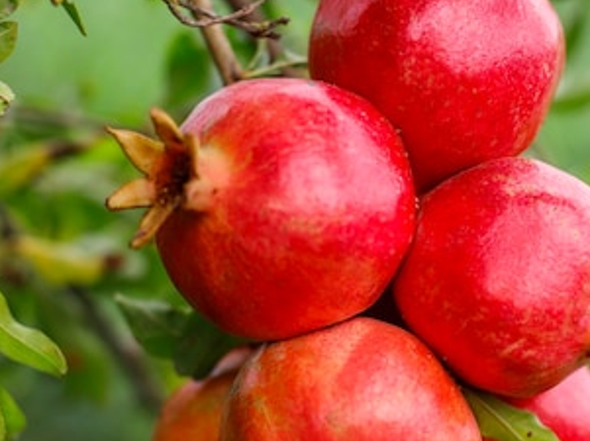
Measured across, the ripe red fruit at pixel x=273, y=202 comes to 0.078 metres.
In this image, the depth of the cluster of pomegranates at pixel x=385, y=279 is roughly 0.647 metres.
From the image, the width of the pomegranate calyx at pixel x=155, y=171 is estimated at 0.042 metres.
